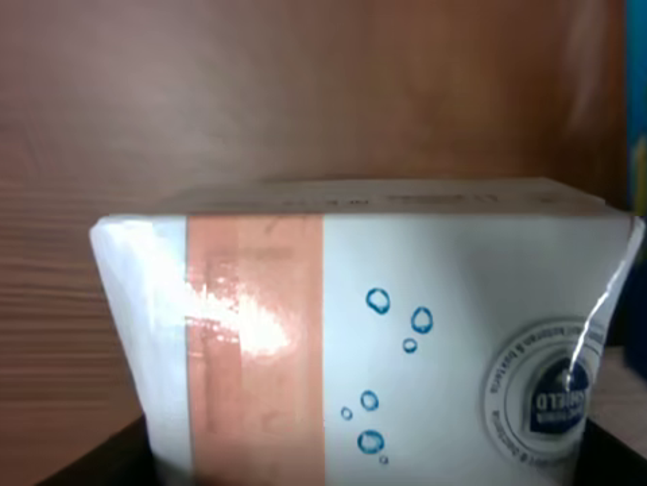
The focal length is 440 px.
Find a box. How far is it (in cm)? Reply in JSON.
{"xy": [363, 321], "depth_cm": 6.2}
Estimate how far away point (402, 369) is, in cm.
6.3
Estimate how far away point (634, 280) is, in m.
0.116
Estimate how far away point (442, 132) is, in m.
0.118
